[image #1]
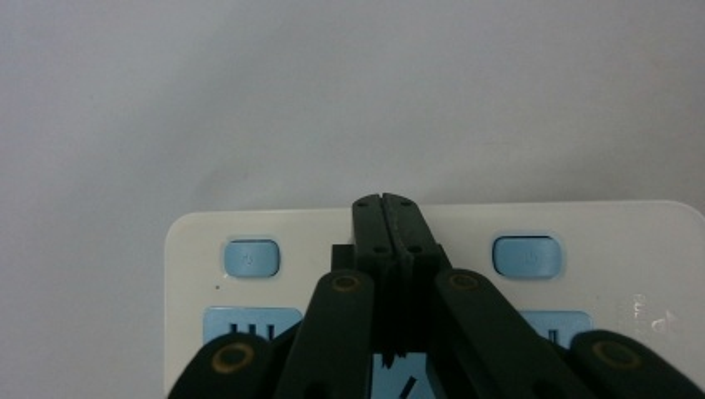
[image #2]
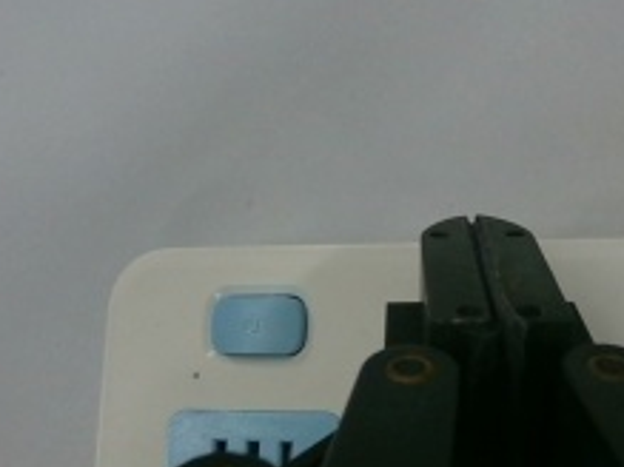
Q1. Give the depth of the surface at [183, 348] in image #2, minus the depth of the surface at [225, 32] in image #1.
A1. -3.0 cm

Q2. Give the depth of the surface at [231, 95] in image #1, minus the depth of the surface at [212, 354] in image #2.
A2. 3.0 cm

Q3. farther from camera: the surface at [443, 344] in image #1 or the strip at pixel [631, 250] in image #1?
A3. the strip at pixel [631, 250] in image #1

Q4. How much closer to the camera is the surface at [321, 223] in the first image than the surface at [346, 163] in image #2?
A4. 3.9 cm

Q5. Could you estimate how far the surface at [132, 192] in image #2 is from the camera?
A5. ~17.0 cm

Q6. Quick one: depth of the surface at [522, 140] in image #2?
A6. ~14.4 cm

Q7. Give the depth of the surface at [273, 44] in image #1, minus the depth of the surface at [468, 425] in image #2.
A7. 7.9 cm

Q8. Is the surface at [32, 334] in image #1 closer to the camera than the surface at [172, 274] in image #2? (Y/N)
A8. N

